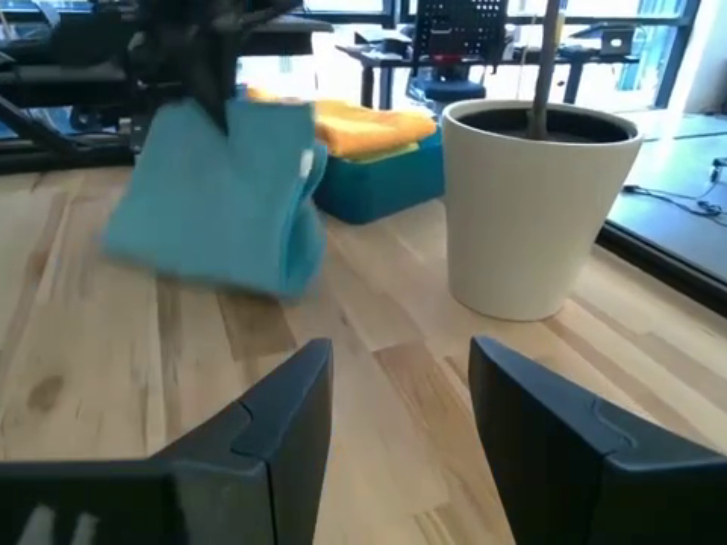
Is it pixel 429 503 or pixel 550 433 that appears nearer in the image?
pixel 550 433

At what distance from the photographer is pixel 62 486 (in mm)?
35

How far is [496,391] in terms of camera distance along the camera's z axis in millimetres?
89

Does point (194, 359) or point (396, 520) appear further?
point (194, 359)

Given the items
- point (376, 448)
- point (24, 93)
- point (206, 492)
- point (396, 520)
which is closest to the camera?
point (206, 492)

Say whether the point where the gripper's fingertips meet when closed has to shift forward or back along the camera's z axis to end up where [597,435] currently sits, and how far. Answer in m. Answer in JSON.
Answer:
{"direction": "back", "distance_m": 0.046}

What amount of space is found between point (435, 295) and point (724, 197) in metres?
3.61

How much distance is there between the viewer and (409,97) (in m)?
3.13

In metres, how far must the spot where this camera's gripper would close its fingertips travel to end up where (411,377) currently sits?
0.21

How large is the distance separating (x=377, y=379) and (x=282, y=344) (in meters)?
0.07

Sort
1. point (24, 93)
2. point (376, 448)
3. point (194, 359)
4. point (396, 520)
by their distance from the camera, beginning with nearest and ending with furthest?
1. point (396, 520)
2. point (376, 448)
3. point (194, 359)
4. point (24, 93)

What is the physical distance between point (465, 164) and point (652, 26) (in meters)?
5.30

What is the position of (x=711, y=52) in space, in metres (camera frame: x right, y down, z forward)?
(3.206, -2.034, 4.529)

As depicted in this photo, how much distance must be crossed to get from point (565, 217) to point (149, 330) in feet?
0.97

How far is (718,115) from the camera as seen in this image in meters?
4.76

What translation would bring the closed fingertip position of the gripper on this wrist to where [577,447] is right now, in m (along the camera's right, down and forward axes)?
(0.018, 0.004, -0.046)

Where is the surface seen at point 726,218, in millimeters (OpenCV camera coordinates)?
(2111, -313, 2857)

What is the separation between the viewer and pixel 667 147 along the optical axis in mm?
4100

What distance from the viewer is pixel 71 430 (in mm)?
267

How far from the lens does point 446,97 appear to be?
290.0 cm

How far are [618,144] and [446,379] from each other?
176mm

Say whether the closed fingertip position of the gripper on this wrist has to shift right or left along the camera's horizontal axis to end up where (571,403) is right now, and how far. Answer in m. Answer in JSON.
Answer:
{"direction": "right", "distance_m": 0.021}

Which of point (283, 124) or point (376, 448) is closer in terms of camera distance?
point (376, 448)

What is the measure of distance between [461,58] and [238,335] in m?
2.90

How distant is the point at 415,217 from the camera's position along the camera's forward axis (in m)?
0.55

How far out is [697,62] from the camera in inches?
179.37

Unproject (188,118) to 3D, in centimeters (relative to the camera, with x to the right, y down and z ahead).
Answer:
(-13.2, -11.6, 36.8)
